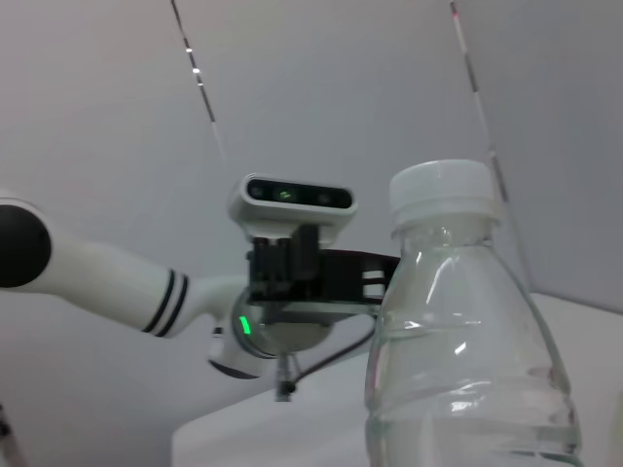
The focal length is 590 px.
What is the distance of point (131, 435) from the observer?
85.3 centimetres

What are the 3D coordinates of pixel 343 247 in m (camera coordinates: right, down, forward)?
(0.039, 0.020, 0.906)

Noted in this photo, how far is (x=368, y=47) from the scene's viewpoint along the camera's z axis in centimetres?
88.4

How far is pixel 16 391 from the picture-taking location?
2.684 feet

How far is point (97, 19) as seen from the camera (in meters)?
0.810

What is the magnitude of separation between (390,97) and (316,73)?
11.9cm

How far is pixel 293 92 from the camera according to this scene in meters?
0.870

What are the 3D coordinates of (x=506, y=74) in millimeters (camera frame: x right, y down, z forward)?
(263, -224, 828)

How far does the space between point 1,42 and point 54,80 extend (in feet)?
0.264

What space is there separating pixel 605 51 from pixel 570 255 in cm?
29.9

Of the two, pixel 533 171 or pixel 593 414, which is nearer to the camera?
pixel 593 414

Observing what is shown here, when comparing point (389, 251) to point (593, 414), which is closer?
point (593, 414)

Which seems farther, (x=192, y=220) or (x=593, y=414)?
(x=192, y=220)

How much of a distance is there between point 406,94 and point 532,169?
0.218 meters

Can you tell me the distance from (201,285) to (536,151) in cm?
52.5

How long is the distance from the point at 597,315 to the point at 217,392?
21.36 inches

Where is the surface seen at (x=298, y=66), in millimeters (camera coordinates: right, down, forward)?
(-29, -247, 868)

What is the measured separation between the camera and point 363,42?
882 mm

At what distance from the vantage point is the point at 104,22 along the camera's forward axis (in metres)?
0.812

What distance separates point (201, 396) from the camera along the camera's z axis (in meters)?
0.870

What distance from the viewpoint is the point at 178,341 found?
0.859 meters
